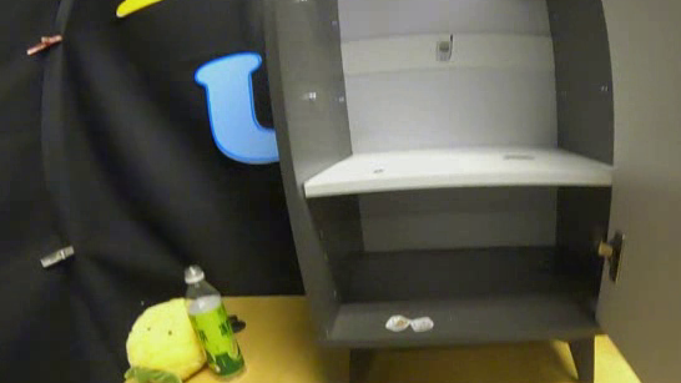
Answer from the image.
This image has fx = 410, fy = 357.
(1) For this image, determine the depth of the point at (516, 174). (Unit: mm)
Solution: 402 mm
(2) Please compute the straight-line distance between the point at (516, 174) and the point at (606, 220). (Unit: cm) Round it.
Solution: 12 cm
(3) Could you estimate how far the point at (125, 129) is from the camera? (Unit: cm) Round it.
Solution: 84 cm
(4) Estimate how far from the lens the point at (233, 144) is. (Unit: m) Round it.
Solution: 0.84 m
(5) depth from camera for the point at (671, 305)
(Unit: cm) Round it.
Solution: 23 cm
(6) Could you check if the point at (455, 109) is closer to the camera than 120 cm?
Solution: yes
